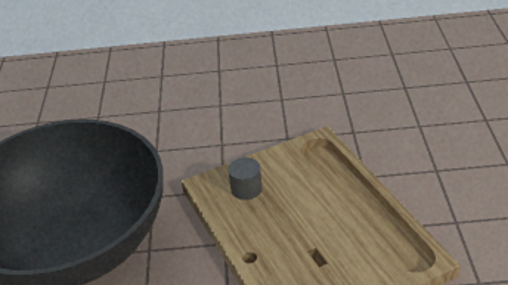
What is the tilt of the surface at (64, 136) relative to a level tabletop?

75 deg

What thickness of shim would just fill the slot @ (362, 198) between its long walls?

2 cm

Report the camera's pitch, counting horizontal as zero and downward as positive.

40 deg

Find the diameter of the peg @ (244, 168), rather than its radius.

2 cm

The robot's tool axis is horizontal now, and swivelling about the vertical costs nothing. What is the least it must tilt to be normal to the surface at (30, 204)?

51 deg

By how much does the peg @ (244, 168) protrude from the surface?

2 cm

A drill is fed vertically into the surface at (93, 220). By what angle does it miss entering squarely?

0 deg

